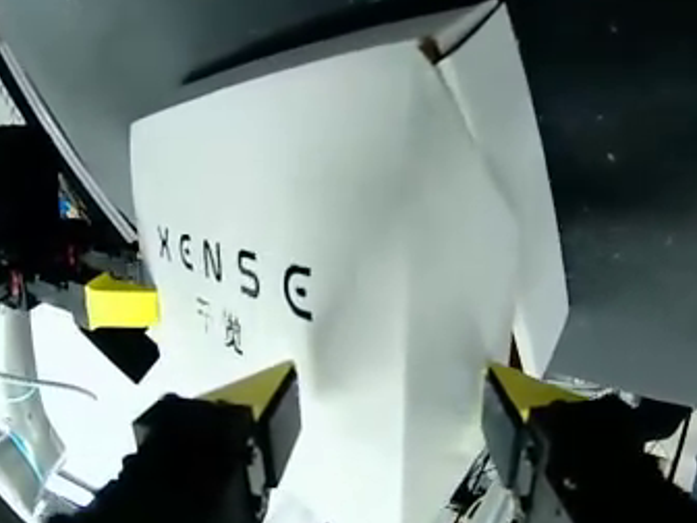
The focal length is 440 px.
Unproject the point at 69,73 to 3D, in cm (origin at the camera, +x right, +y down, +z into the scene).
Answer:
(-29.1, -17.7, 34.7)

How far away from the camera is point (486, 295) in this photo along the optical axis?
0.116 metres

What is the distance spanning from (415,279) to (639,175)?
78 mm

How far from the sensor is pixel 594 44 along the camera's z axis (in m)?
0.089

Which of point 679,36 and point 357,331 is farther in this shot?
point 357,331

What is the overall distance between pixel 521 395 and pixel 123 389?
11.983ft

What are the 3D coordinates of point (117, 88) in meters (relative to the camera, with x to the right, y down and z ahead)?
(-0.188, -0.130, 0.292)

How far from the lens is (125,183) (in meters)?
0.479

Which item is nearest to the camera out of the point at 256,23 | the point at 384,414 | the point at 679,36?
the point at 679,36

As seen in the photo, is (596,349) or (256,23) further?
(596,349)

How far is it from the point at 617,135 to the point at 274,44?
5.22 inches

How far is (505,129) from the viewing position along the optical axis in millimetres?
106

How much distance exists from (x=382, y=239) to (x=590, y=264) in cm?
9.8

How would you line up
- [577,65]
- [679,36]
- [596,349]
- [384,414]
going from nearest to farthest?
[679,36]
[577,65]
[384,414]
[596,349]

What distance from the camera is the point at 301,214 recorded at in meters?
0.124

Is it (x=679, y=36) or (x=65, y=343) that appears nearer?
(x=679, y=36)

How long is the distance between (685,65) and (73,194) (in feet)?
4.676

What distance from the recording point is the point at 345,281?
117mm

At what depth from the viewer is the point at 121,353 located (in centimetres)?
264.0

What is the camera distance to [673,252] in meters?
0.121

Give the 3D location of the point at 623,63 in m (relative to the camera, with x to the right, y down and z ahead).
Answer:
(0.071, -0.049, 0.087)

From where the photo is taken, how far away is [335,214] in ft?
0.370

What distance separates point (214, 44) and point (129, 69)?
119mm
